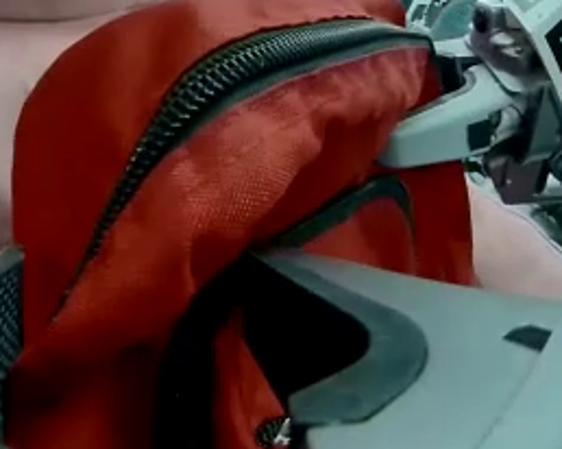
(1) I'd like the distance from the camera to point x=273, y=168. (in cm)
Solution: About 8.8 cm from the camera.
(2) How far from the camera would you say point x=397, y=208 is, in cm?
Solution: Estimated at 23.2 cm.
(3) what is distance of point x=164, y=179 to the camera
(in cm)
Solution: It's about 7.6 cm away.
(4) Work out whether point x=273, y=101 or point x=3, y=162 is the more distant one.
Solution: Point x=3, y=162 is further.
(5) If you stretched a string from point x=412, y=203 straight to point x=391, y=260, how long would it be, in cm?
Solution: About 4.3 cm, straight-line.
